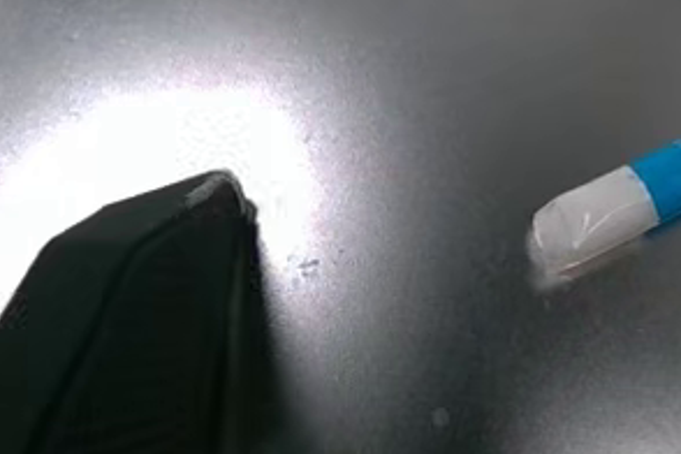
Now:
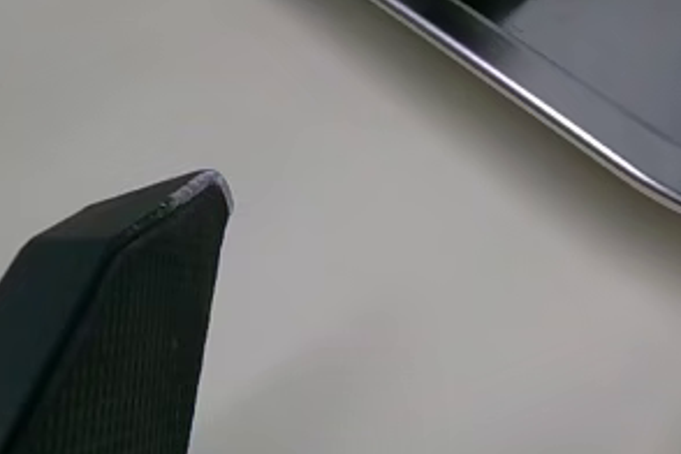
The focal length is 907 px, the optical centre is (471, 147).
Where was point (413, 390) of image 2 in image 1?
out of view
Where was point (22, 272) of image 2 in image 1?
on the gripper
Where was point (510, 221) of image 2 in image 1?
out of view
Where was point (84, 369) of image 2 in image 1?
on the gripper
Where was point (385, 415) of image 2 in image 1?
out of view
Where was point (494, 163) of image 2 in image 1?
out of view
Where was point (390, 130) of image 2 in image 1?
out of view
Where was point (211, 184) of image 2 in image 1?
on the gripper
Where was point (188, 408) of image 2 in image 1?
on the gripper
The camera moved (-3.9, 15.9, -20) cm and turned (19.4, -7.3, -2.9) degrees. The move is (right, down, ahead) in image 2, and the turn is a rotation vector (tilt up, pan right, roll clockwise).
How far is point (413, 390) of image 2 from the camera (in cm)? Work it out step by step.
Same point in image 1: out of view, so can't triangulate
Depth ~ 15.1 cm
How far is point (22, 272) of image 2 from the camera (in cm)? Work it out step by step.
Same point in image 1: it moves with the camera, so can't triangulate
Depth ~ 7.2 cm
